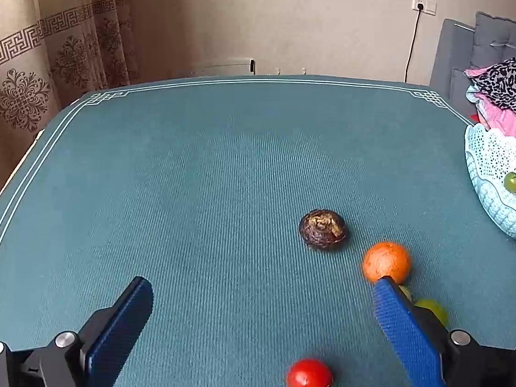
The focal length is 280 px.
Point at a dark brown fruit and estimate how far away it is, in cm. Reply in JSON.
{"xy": [323, 229], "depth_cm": 22.3}
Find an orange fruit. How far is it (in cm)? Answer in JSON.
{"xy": [384, 258], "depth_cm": 19.3}
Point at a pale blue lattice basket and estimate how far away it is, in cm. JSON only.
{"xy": [492, 154], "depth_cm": 31.0}
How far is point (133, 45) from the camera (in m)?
1.137
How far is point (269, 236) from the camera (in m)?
0.243
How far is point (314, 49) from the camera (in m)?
1.285
